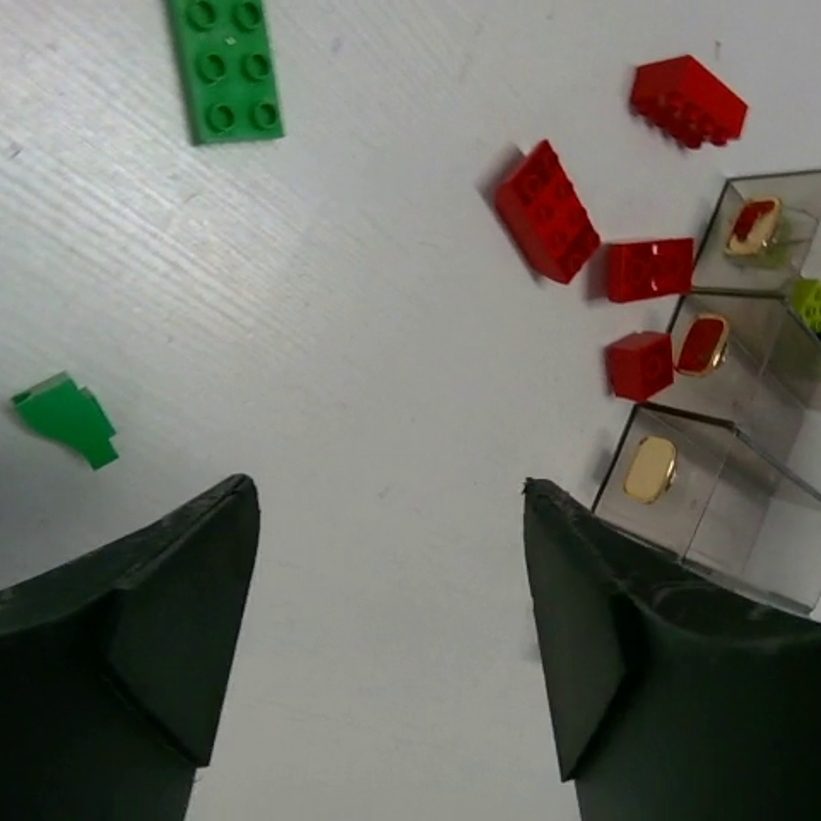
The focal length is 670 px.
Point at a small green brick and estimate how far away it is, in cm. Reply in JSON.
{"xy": [69, 418], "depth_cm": 22.0}
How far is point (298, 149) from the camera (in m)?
0.260
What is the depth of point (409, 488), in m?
0.328
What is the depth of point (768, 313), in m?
0.374
